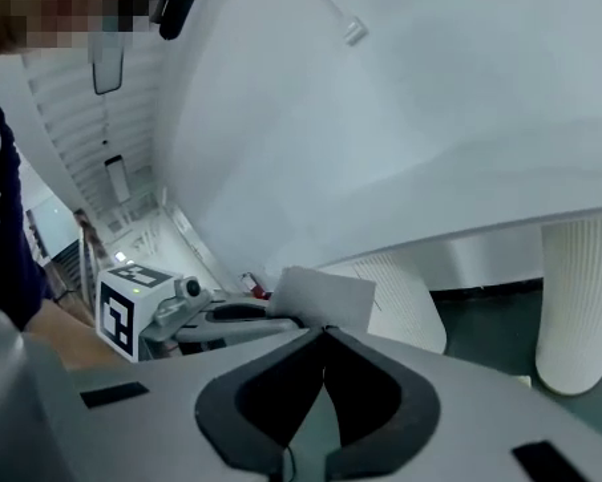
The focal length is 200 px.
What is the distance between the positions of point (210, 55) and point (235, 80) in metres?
0.303

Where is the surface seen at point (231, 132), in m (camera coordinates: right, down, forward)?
(-0.463, -0.693, 1.170)

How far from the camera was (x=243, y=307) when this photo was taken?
208 millimetres

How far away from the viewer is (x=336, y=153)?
83.3 centimetres

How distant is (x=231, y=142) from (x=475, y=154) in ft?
4.408

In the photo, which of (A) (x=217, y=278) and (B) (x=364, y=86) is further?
(A) (x=217, y=278)

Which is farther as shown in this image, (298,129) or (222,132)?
(222,132)

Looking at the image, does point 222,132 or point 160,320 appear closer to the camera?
point 160,320

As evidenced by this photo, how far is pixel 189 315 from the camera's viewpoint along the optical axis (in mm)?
184

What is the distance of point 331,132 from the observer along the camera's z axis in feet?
2.572

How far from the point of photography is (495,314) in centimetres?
64.2

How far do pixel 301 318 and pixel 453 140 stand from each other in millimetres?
740

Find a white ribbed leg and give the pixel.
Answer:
[588, 294]

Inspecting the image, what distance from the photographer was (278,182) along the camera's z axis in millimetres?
1171

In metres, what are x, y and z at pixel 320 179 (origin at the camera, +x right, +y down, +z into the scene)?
(0.097, -0.308, 0.973)

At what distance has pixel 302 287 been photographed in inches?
7.26

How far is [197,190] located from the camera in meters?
1.984

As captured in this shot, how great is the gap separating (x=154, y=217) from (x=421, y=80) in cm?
478.0
